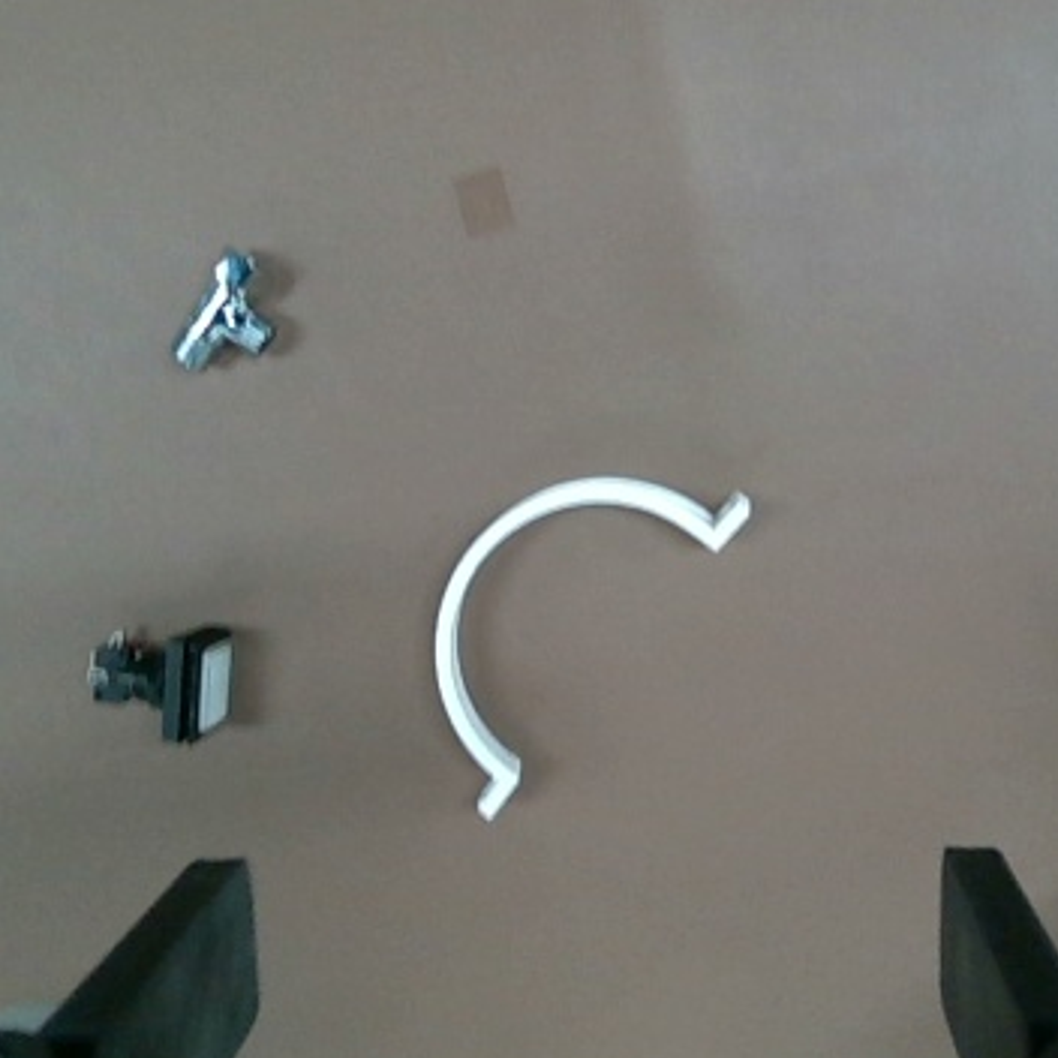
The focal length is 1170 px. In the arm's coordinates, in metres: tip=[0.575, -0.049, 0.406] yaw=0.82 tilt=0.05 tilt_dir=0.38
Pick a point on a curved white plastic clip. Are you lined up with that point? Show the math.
Curved white plastic clip: at (638, 497)
Where the gripper would land: (621, 476)
Error right in the picture ≈ 0.007 m
Error up in the picture ≈ -0.009 m
Picture right, in the arm's axes = (cos(yaw), sin(yaw)) = (cos(0.82), sin(0.82)) = (0.682, 0.731)
Picture up, in the arm's axes = (-sin(yaw), cos(yaw)) = (-0.731, 0.682)
Move = error right × picture right + error up × picture up = 0.007 × (0.682, 0.731) + (-0.009) × (-0.731, 0.682) = (0.011, -0.001) m
Goal = tip + move = (0.575, -0.049) + (0.011, -0.001) = (0.586, -0.050) m
Length of the move = √(0.011² + (-0.001)²) = 0.011 m
Lined up (within 0.02 m)? 0.011 < 0.02, so yes
